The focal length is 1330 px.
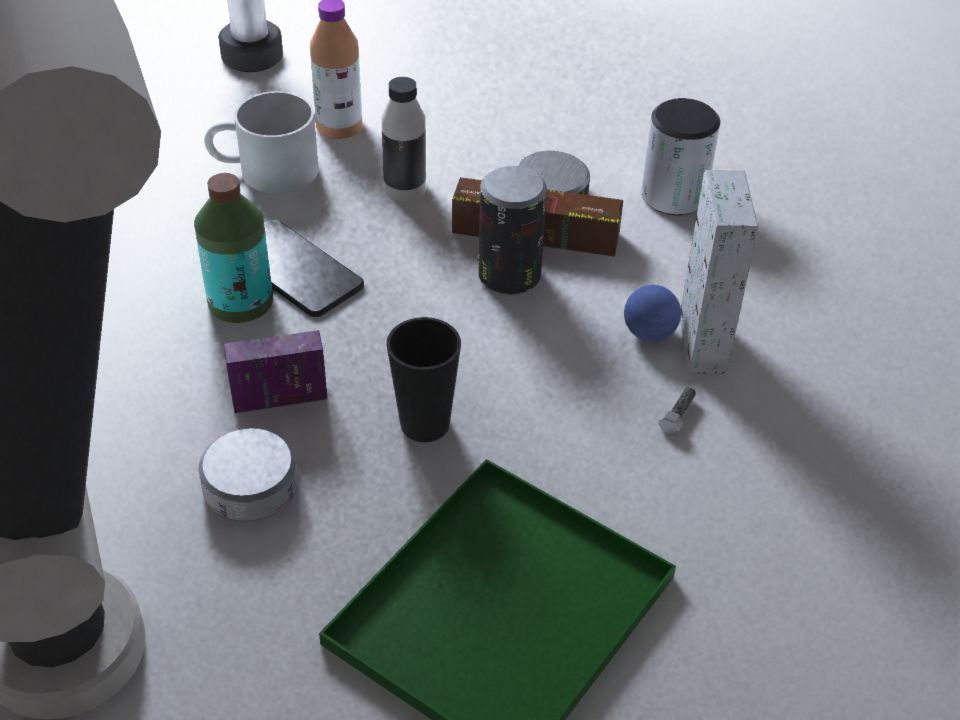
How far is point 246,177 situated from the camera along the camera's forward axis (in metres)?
1.501

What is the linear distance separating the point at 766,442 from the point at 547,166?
42.2cm

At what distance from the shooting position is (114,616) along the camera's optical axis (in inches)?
41.65

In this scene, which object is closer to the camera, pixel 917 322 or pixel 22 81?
pixel 22 81

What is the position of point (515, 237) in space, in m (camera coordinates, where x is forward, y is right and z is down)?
(1.325, 0.035, -0.122)

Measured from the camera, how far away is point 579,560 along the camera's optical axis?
114.4 cm

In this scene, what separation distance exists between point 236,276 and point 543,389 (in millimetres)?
319

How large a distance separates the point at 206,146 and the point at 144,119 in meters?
0.799

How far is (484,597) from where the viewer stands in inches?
43.92

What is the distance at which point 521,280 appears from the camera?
136.8 centimetres

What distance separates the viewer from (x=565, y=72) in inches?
66.12

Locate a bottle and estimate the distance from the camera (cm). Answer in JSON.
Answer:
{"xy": [335, 73], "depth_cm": 150.7}

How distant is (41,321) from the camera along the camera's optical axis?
0.795 metres

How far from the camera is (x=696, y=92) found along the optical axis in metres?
1.654

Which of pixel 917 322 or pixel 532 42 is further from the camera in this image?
pixel 532 42

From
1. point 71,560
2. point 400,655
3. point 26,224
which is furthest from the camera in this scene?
point 400,655

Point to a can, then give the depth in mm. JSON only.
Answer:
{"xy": [511, 229], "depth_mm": 1318}

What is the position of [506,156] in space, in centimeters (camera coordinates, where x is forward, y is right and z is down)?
(155.3, 3.1, -23.7)

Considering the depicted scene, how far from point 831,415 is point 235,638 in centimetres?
59.3
